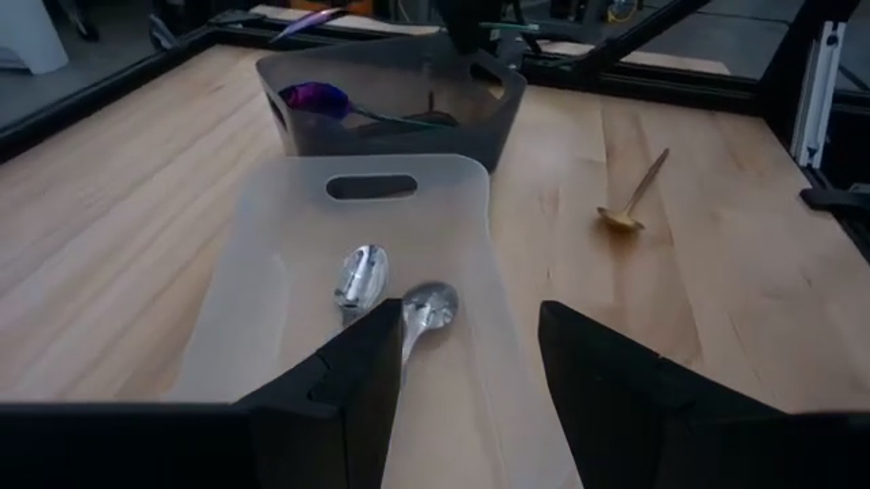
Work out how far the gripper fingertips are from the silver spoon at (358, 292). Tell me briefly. I estimate 7.0 inches.
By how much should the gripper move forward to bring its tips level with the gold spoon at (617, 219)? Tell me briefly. About 9.5 inches along the axis.
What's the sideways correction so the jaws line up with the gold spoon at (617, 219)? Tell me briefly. It comes to 5.2 inches right.
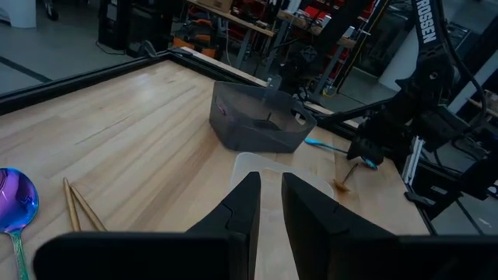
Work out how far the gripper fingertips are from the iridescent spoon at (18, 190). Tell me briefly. I estimate 10.9 inches.
